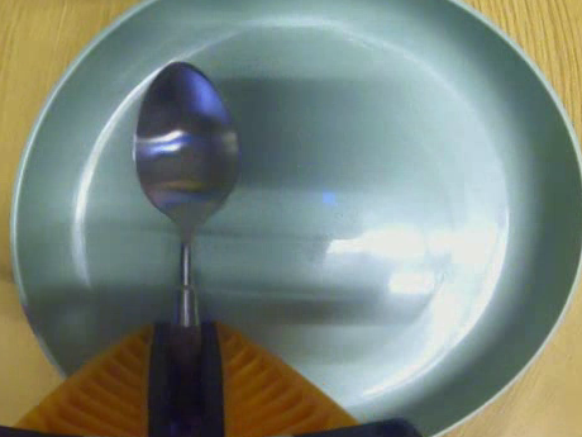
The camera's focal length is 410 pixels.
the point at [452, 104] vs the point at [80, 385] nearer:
The point at [80, 385]
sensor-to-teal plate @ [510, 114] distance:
13.5 cm
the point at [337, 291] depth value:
14.8 cm
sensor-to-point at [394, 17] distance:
13.2 cm
